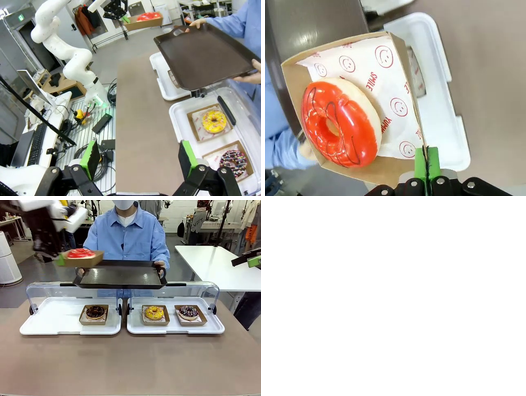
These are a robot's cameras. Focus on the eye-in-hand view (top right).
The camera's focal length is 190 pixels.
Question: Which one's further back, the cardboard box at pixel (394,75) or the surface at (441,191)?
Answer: That would be the cardboard box at pixel (394,75).

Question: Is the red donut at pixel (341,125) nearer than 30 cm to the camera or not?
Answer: Yes.

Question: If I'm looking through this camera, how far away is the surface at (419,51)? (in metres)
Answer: Estimated at 0.478 m.

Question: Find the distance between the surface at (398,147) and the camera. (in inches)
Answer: Its depth is about 7.7 in.

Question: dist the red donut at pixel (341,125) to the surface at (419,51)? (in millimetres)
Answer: It's about 367 mm.

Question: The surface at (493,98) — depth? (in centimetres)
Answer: 45.7 cm from the camera.

